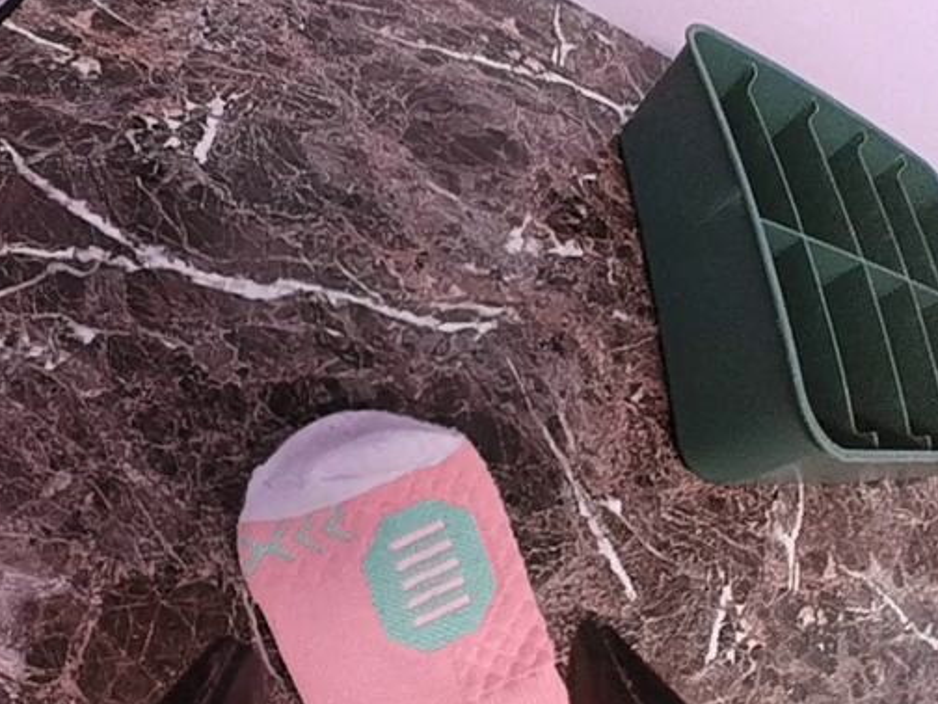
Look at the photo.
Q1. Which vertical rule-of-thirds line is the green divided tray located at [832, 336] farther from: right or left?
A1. Left.

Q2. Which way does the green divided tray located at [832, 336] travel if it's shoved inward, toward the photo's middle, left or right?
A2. Left.

